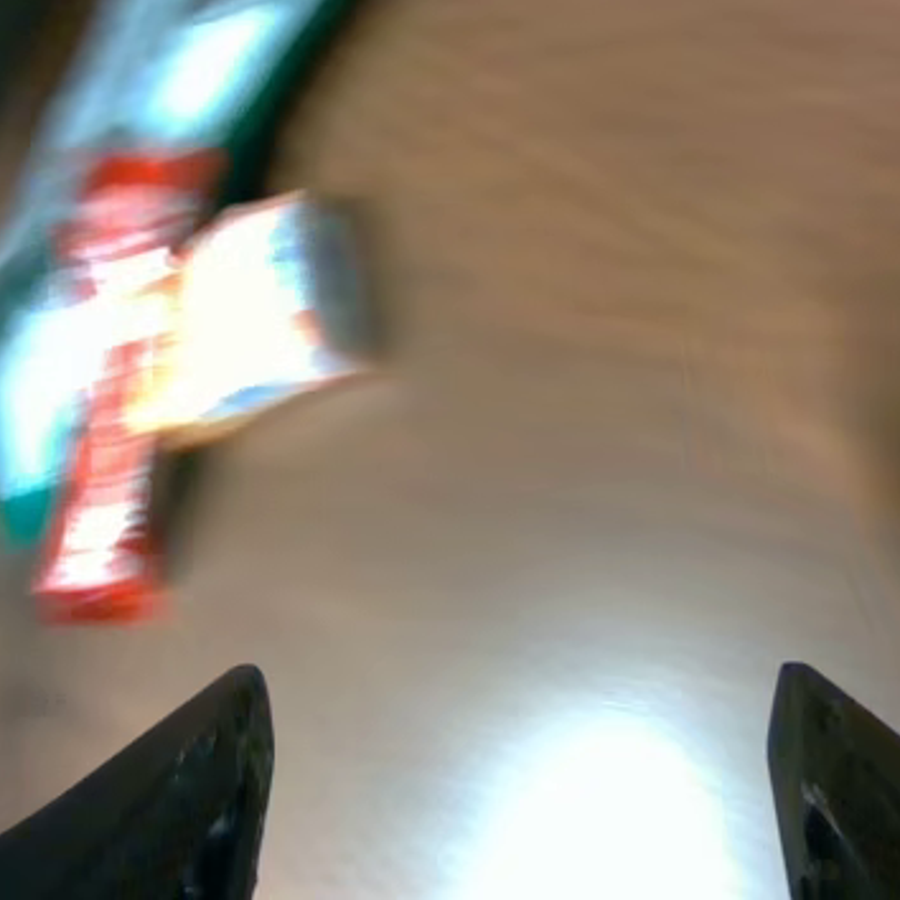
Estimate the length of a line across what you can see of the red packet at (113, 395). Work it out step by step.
Real size ≈ 14.8 cm
Edge pixels: (85, 619), (145, 155)
Apparent size = √((145 − 85)² + (619 − 155)²) = 468 px
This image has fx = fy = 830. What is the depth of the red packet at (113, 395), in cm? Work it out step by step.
Depth = focal length × real size ÷ apparent size = 830 × 14.8 ÷ 468 = 26.2 cm
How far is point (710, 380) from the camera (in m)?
0.200
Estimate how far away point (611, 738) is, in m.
0.199
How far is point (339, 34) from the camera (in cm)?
28.0
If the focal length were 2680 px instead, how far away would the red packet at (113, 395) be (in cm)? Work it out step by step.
Depth = focal length × real size ÷ apparent size = 2680 × 14.8 ÷ 468 = 84.8 cm
